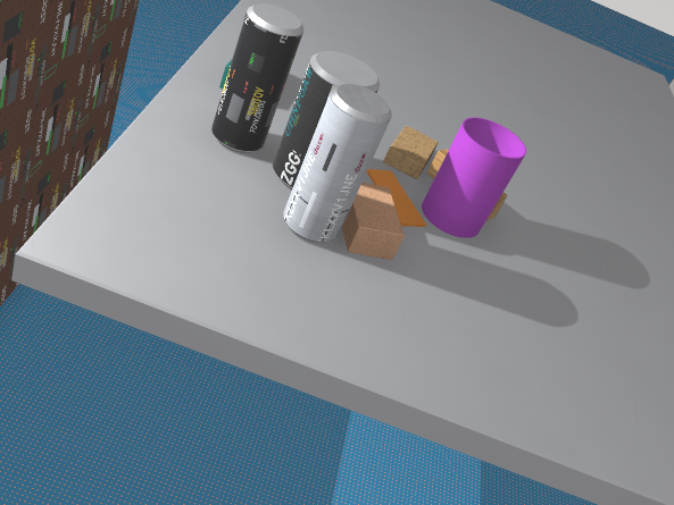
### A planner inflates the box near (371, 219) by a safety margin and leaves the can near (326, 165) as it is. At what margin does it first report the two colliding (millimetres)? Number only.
5

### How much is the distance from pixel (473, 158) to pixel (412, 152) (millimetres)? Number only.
122

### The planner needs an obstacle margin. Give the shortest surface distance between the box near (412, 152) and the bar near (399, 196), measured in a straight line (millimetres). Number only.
13

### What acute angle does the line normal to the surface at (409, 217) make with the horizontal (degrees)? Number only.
90

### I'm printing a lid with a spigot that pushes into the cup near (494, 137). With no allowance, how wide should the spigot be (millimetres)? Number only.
64

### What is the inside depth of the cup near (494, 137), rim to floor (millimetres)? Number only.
91

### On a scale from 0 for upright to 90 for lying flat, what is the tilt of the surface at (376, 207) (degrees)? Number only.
90

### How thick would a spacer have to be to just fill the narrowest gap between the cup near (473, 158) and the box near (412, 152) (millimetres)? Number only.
29

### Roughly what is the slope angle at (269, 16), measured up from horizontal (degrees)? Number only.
1

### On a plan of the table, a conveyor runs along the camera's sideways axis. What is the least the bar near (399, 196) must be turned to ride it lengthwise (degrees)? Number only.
68

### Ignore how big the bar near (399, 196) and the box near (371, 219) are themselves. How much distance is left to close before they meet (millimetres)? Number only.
15

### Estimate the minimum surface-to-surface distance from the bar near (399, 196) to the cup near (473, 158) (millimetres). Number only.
9

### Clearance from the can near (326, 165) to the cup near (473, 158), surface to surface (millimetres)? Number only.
111

